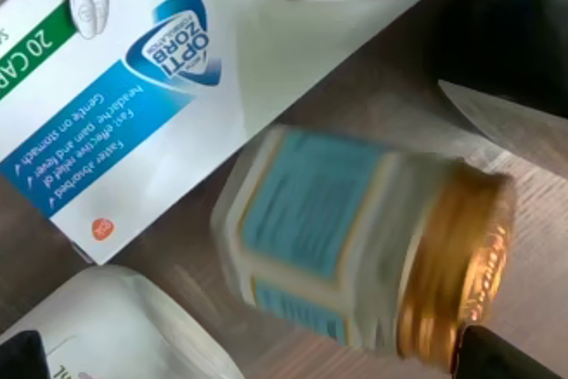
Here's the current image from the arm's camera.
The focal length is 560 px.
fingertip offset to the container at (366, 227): right 20 millimetres, up 17 millimetres and forward 15 millimetres
